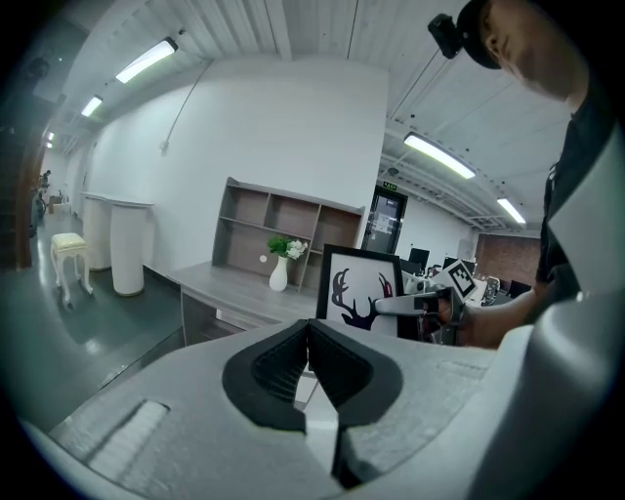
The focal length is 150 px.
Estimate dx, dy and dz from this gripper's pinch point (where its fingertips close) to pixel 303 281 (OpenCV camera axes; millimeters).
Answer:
(-62, 190, 916)

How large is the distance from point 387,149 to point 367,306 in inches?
112.61

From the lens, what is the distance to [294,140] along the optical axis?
36.20 inches

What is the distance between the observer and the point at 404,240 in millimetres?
3544

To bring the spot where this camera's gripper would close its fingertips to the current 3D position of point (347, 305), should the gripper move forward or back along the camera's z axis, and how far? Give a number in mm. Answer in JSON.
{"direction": "forward", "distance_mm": 105}

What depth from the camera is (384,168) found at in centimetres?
259.5

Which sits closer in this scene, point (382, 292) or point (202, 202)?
point (382, 292)

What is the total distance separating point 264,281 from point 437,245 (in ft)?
15.499

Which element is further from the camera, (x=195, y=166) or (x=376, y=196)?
(x=376, y=196)

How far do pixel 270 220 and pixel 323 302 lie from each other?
841 millimetres

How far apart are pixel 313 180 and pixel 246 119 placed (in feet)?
2.541

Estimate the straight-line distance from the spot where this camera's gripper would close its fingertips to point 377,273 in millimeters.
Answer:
172

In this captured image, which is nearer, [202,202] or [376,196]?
[202,202]

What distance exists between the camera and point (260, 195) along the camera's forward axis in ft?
3.153

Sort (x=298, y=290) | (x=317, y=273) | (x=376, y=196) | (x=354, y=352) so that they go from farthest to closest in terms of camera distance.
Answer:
(x=376, y=196) → (x=317, y=273) → (x=298, y=290) → (x=354, y=352)

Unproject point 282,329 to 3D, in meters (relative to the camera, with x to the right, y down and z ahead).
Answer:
(-0.019, 0.056, 0.092)

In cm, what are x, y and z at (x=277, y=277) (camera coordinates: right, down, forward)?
(-18.9, 17.4, 82.1)

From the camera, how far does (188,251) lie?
1.019 meters

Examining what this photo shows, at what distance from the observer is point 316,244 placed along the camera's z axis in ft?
3.247

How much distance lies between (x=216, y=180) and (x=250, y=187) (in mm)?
399

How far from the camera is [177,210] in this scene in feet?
3.227

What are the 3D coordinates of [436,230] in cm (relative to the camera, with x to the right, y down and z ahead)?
(357.0, -46.9, 346.5)

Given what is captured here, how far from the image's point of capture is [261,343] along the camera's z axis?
0.237 feet

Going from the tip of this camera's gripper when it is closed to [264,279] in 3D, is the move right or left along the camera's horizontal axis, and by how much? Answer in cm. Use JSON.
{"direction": "left", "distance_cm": 31.7}

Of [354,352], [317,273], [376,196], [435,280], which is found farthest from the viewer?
[376,196]

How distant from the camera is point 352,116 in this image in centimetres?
88.8

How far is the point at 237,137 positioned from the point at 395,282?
1.348m
